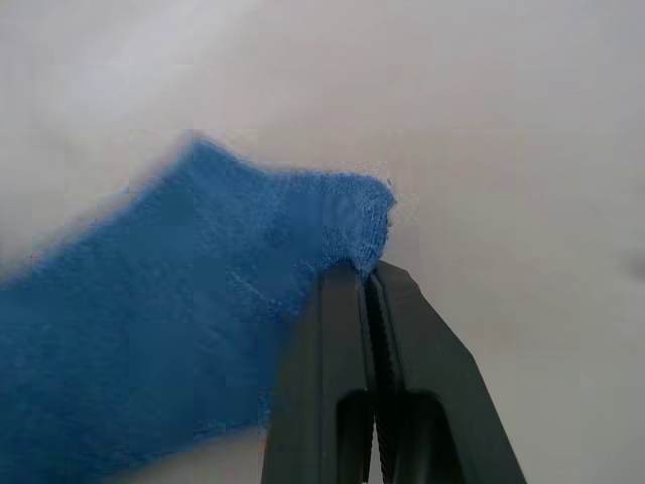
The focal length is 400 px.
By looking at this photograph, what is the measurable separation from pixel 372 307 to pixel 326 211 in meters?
0.037

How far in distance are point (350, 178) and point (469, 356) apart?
59 mm

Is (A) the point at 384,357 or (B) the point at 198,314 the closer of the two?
(A) the point at 384,357

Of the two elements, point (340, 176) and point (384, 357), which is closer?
point (384, 357)

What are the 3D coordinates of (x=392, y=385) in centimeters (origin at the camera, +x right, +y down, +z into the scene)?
(1.1, 2.2, 6.0)

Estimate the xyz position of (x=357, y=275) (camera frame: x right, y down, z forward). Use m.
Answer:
(0.007, 0.006, 0.080)

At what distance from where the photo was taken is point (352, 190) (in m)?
0.105

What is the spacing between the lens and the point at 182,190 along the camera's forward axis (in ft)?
0.414

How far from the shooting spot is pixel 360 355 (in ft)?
0.203

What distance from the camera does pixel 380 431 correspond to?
6.6cm

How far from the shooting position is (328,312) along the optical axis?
6.9cm

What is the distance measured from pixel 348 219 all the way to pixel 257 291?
0.031 metres

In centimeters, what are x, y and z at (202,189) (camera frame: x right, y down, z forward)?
(-3.8, -1.7, 12.6)

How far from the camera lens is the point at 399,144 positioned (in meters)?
0.115

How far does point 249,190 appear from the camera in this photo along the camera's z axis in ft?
0.400

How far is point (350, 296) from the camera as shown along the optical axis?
0.239 ft

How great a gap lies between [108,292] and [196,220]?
32 mm

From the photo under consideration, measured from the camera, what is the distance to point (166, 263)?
0.116 metres

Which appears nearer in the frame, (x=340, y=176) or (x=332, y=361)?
(x=332, y=361)
